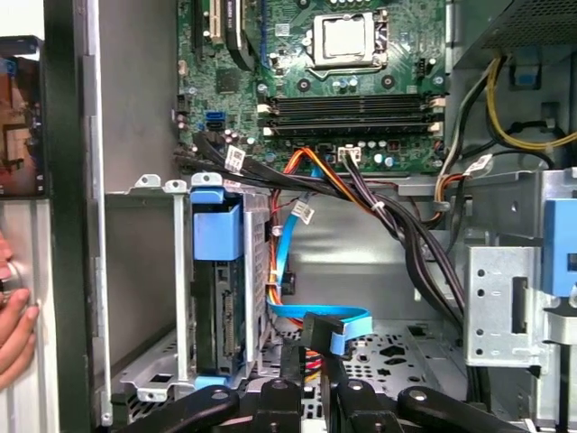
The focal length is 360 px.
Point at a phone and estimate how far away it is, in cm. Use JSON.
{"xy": [22, 146], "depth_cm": 36.5}
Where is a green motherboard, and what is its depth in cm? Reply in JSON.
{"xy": [327, 76], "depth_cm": 32.0}
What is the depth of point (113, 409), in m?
0.195
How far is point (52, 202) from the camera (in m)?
0.187
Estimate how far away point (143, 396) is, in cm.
20.3
